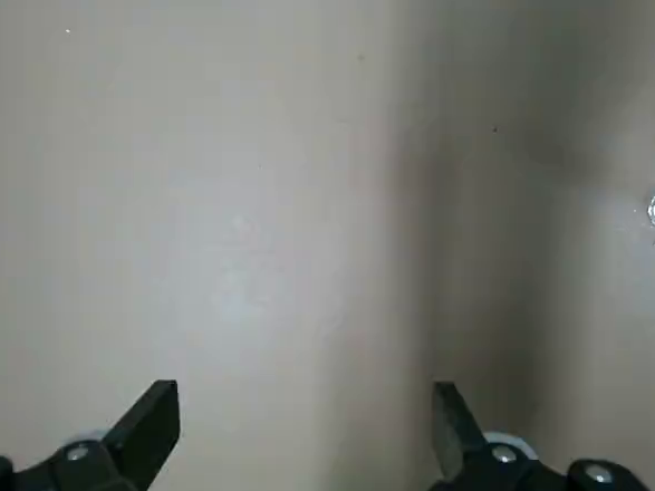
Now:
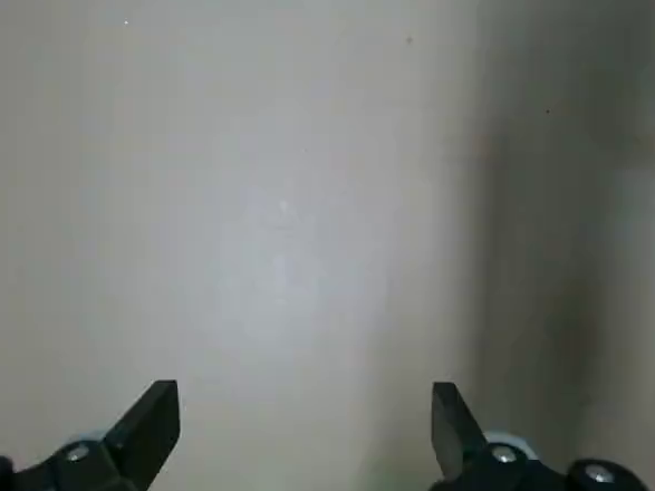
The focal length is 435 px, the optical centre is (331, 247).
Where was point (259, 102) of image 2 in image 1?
[211, 116]
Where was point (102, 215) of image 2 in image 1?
[43, 233]
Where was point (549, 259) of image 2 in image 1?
[499, 272]
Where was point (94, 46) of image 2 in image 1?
[32, 54]
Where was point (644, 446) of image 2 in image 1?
[588, 448]
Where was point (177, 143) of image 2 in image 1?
[125, 157]
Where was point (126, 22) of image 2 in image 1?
[68, 31]
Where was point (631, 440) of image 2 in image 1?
[576, 442]
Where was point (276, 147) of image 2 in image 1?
[228, 163]
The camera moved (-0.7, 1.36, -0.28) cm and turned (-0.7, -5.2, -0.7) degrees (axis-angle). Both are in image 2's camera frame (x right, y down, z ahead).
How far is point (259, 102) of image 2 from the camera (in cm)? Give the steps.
In image 1: (211, 116)
Lens distortion: small
With the camera's turn undone = (211, 116) rotated by (0.7, 5.2, 0.7) degrees = (254, 112)
Parallax in y = 112 - 102 = 10 px
Pixels from centre = 112 - 247 = -135 px
Depth = (focal length · move down - pixels from centre · move ahead) / parallax = (435 · 1.36 - (-135) · (-0.28)) / 10 = (591.6 - 37.8) / 10 = 553.8 / 10 = 55.4 cm
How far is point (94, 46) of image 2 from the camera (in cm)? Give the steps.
In image 1: (32, 54)
Lens distortion: small
With the camera's turn undone = (32, 54) rotated by (0.7, 5.2, 0.7) degrees = (88, 55)
Parallax in y = 55 - 46 = 9 px, too small to triangulate
Depth by eye ≈ 56.2 cm
